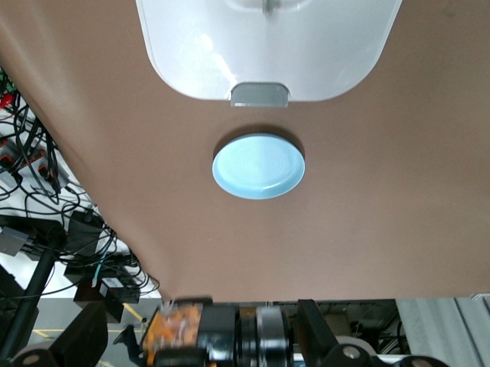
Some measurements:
Is the box at pixel (206, 54) at a distance of less than 19 centimeters from the tips of the gripper fingers? (Y/N)
Answer:
N
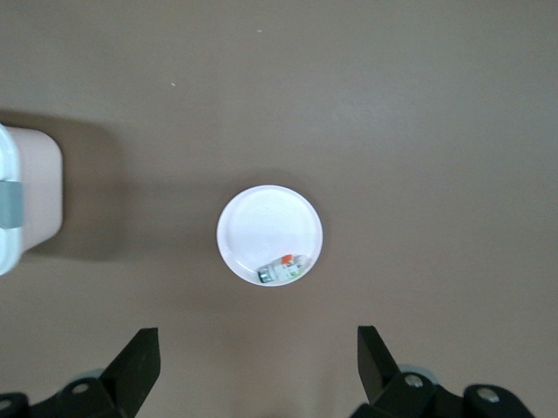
Is the pink plate at pixel (261, 221) at a distance of less than 90 centimeters from the tips of the gripper fingers? (Y/N)
Answer:
Y
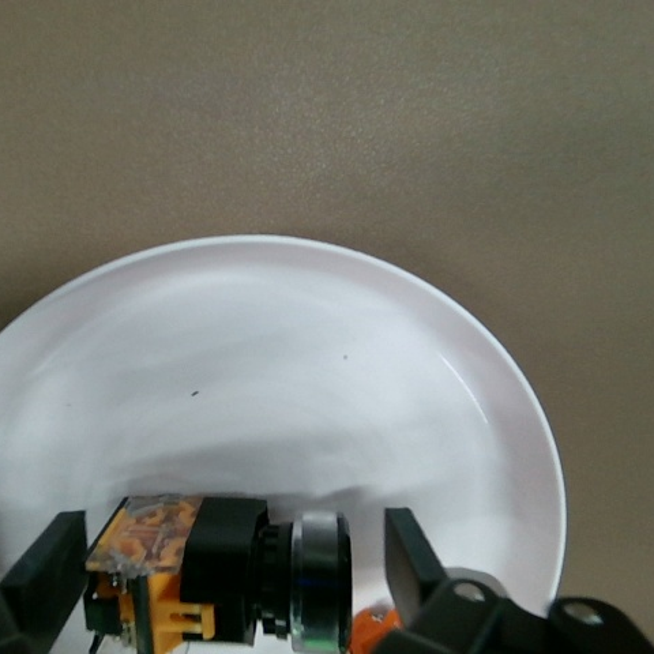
Is the orange switch at pixel (220, 572) at a distance of less than 5.5 centimeters from the tips of the gripper fingers? (Y/N)
Answer:
Y
